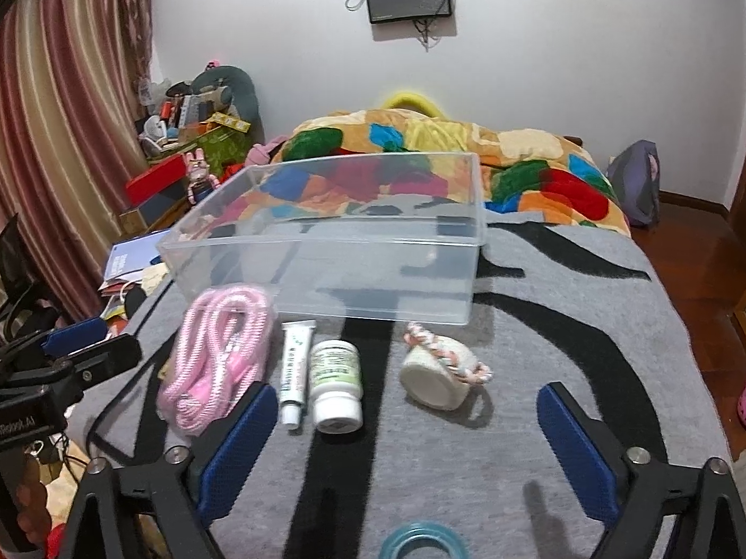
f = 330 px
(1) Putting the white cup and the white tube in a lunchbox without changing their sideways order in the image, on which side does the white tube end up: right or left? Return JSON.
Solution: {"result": "left"}
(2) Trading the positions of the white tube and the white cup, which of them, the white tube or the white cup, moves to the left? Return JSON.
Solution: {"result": "the white cup"}
